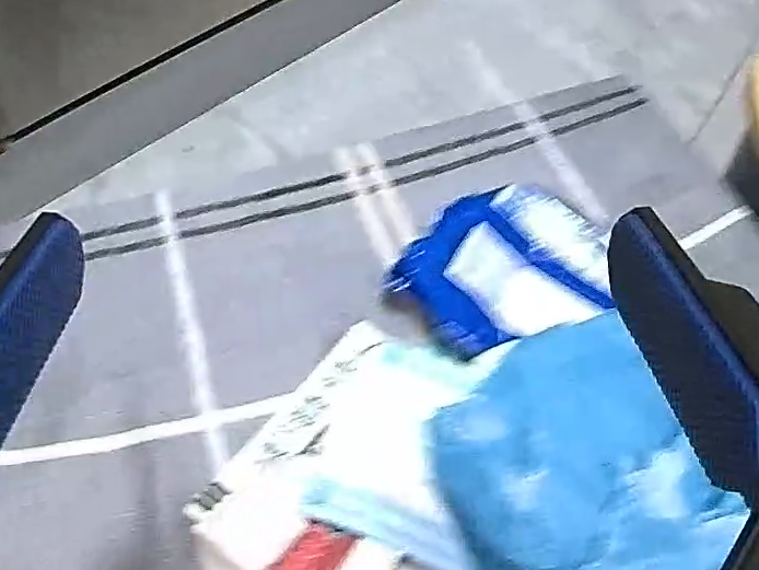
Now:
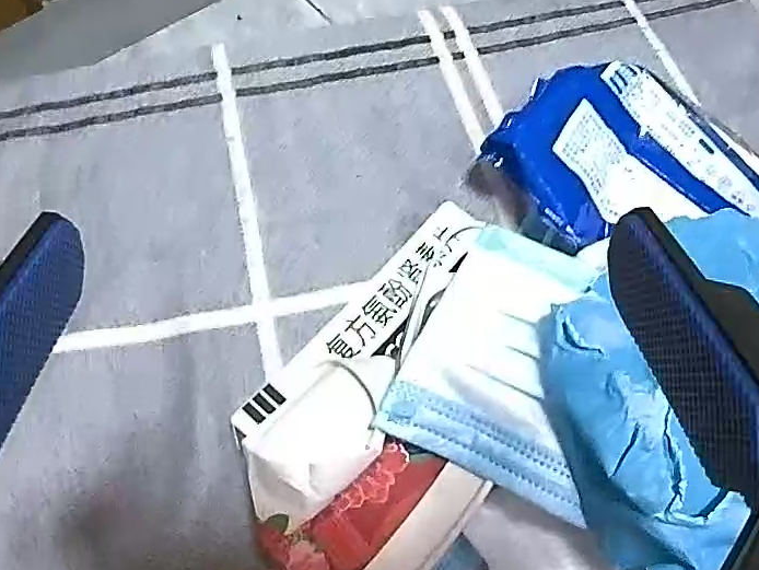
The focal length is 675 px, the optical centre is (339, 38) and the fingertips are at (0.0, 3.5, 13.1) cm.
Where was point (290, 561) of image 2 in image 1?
out of view
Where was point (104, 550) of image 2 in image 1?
out of view
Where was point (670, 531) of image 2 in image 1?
out of view
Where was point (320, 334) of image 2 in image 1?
[256, 437]
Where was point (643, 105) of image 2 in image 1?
[536, 222]
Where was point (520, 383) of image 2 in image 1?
[414, 472]
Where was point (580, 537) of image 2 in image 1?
out of view
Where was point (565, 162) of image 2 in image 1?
[458, 283]
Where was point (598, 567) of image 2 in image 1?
out of view
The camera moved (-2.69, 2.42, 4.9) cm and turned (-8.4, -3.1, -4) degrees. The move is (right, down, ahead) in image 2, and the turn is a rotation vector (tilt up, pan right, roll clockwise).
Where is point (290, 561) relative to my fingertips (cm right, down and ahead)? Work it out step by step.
Same point in image 1: out of view, so can't triangulate
Depth ≈ 16.6 cm
Right of the camera ≈ -1.6 cm
Down from the camera ≈ 16.6 cm
From the fingertips = (right, down, depth) − fingertips = (-1.6, 16.6, 16.6) − (0.0, 3.5, 13.1) = (-1.6, 13.1, 3.5) cm
If I closed now, would that point be between the fingertips? no
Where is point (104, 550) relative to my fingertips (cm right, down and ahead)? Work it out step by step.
Same point in image 1: out of view, so can't triangulate
Depth ≈ 18.5 cm
Right of the camera ≈ -8.7 cm
Down from the camera ≈ 19.0 cm
From the fingertips = (right, down, depth) − fingertips = (-8.7, 19.0, 18.5) − (0.0, 3.5, 13.1) = (-8.7, 15.5, 5.4) cm
If I closed now, would that point be between the fingertips? no
